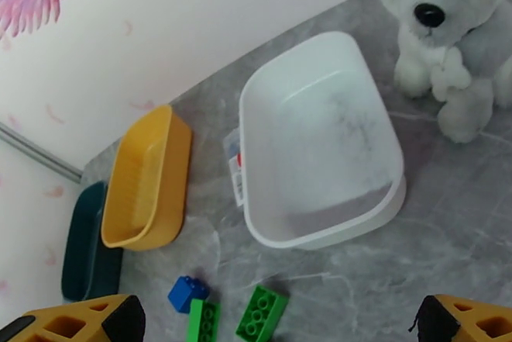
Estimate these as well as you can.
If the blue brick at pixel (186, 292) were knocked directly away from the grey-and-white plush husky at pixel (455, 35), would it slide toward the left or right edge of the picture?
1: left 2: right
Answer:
1
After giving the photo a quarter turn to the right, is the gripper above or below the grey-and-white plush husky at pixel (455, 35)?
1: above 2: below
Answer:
1
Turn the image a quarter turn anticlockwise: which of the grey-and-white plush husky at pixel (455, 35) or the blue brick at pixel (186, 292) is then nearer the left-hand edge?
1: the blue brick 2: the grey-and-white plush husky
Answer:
2
